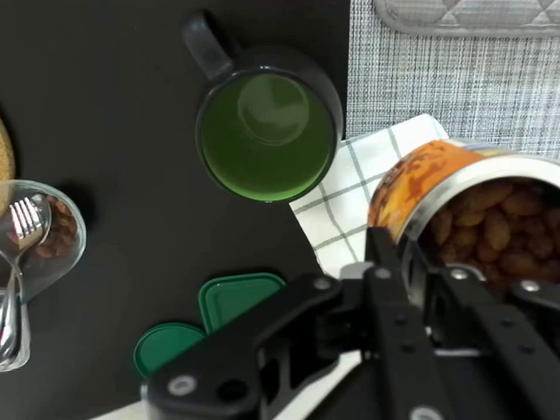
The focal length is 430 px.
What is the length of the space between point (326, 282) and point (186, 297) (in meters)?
0.353

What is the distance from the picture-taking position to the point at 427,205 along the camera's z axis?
15.4cm

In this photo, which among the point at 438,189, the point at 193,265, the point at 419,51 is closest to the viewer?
the point at 438,189

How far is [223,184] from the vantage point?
28.0cm

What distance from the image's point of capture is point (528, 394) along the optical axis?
0.071 meters

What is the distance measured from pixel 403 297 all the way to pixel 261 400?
1.80 inches

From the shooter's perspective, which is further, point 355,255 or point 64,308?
point 64,308

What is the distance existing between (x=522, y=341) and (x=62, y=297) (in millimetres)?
458

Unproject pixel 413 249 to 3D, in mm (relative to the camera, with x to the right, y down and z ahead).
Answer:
(48, 15, 152)

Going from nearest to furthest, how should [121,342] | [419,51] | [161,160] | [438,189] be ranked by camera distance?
[438,189]
[419,51]
[161,160]
[121,342]

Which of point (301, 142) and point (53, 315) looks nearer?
point (301, 142)

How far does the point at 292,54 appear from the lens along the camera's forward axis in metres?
0.284

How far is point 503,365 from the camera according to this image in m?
0.081

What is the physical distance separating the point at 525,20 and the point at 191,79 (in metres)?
0.270

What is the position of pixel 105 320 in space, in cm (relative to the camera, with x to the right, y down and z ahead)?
(-18.0, 11.6, 46.3)

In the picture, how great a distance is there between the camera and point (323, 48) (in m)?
0.344

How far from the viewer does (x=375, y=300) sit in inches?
4.19

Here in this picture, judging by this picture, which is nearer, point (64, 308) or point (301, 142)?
point (301, 142)

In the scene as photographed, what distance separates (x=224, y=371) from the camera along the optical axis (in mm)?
88

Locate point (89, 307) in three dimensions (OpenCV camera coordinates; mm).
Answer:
(-194, 100, 457)

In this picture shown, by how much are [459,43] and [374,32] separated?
0.235 feet

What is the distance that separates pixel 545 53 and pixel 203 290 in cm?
37.7

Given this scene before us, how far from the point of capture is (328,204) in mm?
372
